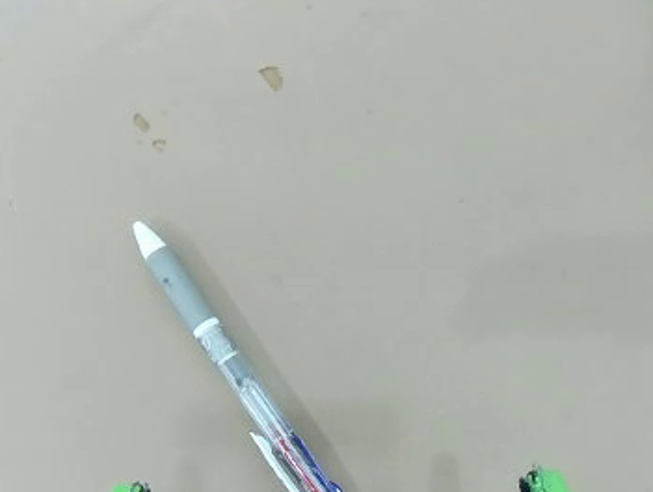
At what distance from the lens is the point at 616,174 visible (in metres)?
0.24

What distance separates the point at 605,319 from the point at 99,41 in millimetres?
242

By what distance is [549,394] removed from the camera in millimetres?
232

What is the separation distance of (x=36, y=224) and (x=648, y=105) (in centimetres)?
25.9

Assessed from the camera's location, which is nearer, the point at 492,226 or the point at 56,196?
the point at 492,226

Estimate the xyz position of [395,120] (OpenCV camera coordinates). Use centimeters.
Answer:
(2.7, -4.9, 26.0)

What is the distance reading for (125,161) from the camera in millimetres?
271

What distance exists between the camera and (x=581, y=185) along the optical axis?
0.25 metres

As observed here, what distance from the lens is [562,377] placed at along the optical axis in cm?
23.3

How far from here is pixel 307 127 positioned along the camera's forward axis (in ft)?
0.86

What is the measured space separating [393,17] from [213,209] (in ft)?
0.35

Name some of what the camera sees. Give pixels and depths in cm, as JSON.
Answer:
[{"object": "white pen", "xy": [240, 384], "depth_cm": 23.9}]

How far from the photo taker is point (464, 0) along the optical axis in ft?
0.88

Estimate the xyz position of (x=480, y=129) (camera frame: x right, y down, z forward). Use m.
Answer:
(0.060, -0.046, 0.255)

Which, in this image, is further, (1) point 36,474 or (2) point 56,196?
(2) point 56,196

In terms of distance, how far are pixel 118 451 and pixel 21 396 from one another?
1.97 inches

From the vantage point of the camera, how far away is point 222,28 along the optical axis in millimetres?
277
